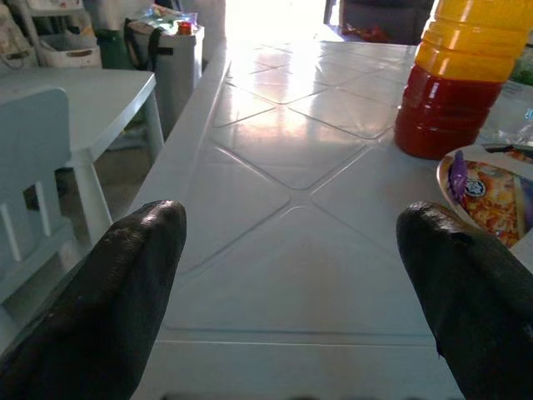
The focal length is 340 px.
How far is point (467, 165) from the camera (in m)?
0.21
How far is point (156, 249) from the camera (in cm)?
7.8
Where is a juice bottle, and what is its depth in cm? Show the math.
Location: (475, 39)
Edge pixels: (416, 55), (501, 88)
Apparent size = √((501 - 416)² + (88 - 55)²) = 91 px
True size ≈ 6.7 cm
Distance from the camera = focal length × true size / apparent size = 340 × 6.7 / 91 = 25.0 cm
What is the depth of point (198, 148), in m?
0.27
